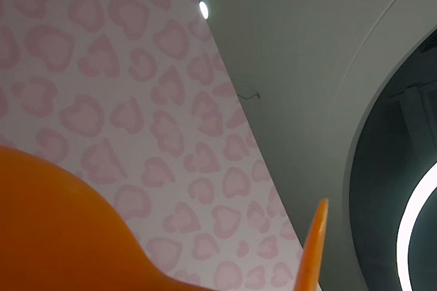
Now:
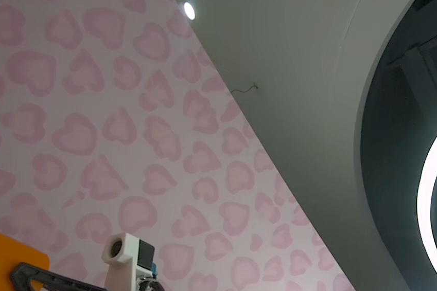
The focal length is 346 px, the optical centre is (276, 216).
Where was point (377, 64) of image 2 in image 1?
[378, 96]
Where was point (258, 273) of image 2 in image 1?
[241, 279]
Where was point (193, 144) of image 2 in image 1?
[196, 144]
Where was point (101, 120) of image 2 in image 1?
[110, 106]
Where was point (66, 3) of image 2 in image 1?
out of view
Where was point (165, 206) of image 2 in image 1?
[161, 200]
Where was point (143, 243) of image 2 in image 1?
moved
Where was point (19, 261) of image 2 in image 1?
moved
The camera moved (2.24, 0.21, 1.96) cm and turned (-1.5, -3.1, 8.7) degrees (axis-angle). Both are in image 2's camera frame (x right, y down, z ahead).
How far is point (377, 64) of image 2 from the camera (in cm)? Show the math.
In image 1: (378, 96)
Lens distortion: small, but non-square pixels can throw off triangulation
Depth by eye ≈ 180.8 cm
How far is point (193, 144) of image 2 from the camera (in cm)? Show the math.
In image 1: (196, 144)
Lens distortion: small, but non-square pixels can throw off triangulation
Depth by eye ≈ 73.4 cm
